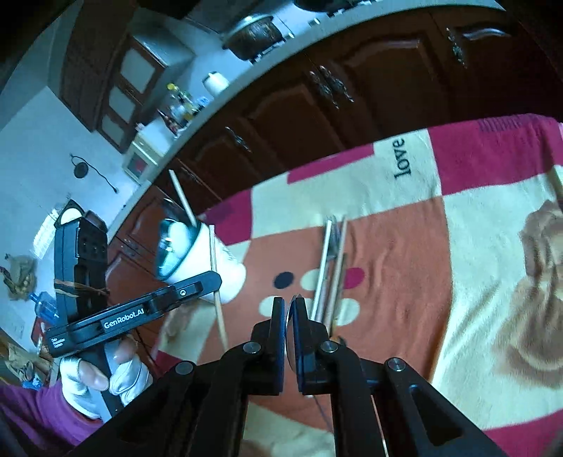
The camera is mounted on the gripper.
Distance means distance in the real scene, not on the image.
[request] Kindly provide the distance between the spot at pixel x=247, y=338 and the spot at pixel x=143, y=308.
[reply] 18.3 centimetres
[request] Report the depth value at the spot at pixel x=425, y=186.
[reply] 21.8 centimetres
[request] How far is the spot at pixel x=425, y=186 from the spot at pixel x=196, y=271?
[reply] 32.8 centimetres
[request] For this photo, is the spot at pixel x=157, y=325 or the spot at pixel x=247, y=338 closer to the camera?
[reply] the spot at pixel x=247, y=338
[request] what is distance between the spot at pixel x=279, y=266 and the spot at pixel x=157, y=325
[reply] 121.4 centimetres
